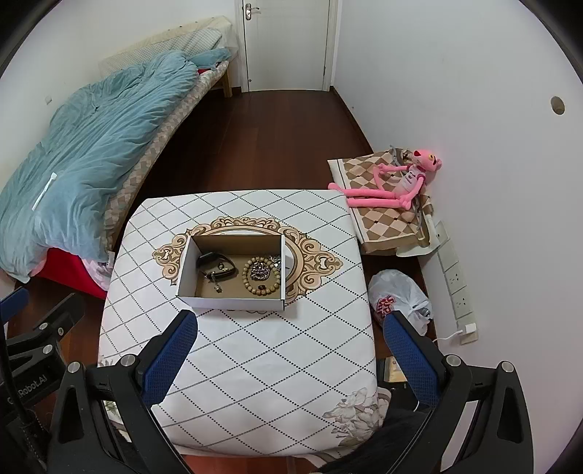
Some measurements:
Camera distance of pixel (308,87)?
Around 1940 mm.
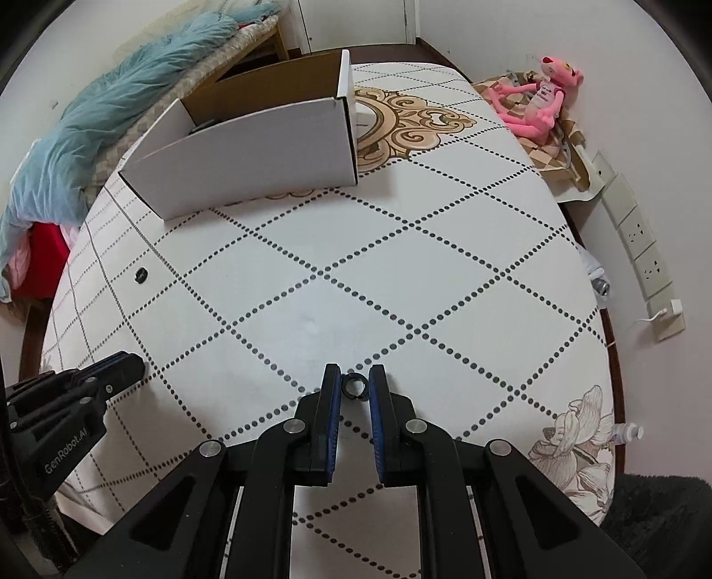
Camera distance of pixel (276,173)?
Around 166 mm.
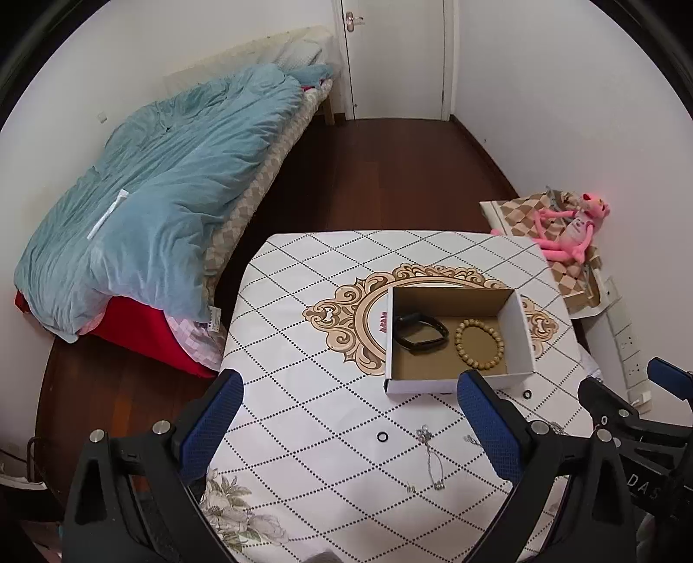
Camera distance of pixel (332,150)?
Around 1633 mm.
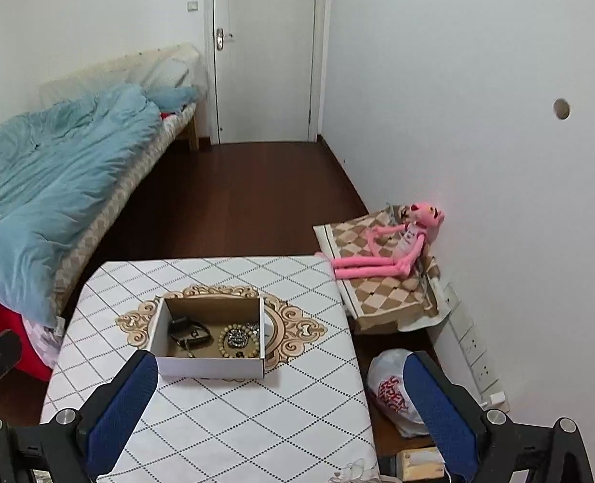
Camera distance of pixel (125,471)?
Around 280 mm.
